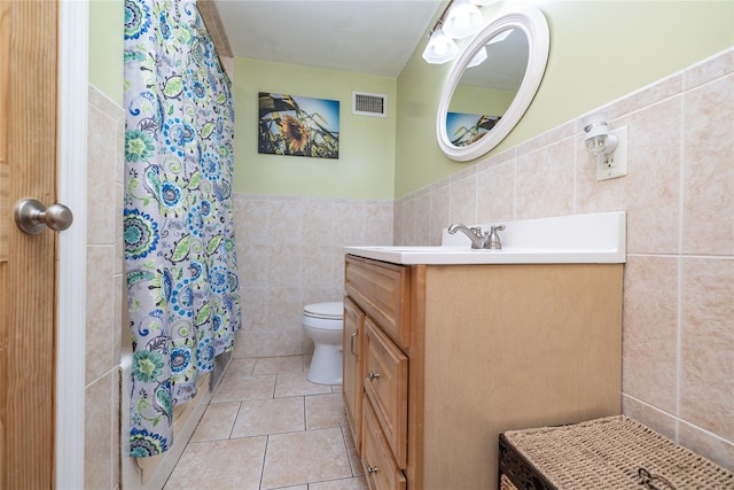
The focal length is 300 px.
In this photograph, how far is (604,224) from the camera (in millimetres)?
716

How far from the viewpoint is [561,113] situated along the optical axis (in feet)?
2.85

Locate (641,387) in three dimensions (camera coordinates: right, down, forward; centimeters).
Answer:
(60, 31, 66)

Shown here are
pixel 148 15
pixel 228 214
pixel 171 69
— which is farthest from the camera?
pixel 228 214

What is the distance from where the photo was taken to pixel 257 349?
2203mm

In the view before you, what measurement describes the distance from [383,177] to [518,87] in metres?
1.43

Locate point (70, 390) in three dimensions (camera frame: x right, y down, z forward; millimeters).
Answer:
(-637, 313, 642)

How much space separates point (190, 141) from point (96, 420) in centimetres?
95

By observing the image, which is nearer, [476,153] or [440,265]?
[440,265]

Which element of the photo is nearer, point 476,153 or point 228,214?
point 476,153

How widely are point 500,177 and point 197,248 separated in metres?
1.22

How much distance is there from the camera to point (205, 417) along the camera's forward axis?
1464 mm

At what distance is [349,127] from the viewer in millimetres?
2320

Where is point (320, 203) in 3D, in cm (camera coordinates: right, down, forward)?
(-35, -32, 228)

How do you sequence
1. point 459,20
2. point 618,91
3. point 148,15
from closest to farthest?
point 618,91
point 148,15
point 459,20

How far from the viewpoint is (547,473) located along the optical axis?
1.64 feet

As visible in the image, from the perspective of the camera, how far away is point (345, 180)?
7.66 feet

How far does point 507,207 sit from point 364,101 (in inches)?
66.5

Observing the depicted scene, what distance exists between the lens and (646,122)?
0.65 metres

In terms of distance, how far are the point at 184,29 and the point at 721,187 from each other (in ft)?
5.52

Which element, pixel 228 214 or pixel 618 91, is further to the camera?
pixel 228 214

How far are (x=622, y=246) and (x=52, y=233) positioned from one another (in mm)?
1221

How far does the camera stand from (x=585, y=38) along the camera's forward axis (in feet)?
2.63
